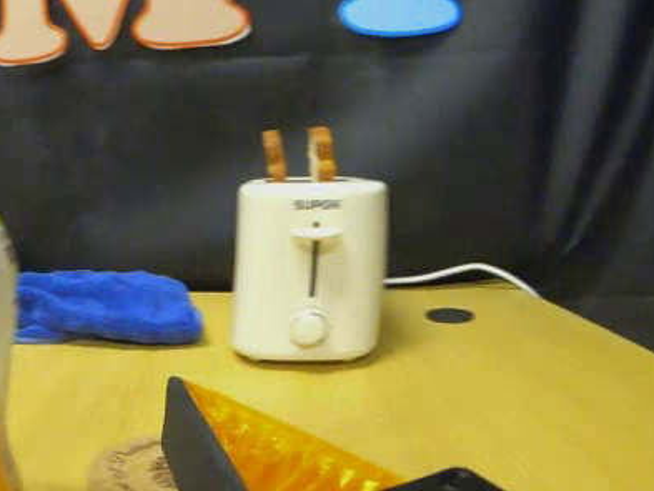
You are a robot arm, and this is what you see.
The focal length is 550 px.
In this image, the depth of the point at (90, 268) is roughly 699 millimetres.
Compared with the point at (288, 337), the point at (225, 94) is farther from the lens by 221 millimetres.
Of the point at (107, 297) and the point at (90, 193), the camera is closer to the point at (107, 297).
The actual distance between the point at (90, 193) and the point at (225, 94) is close to 244 millimetres.
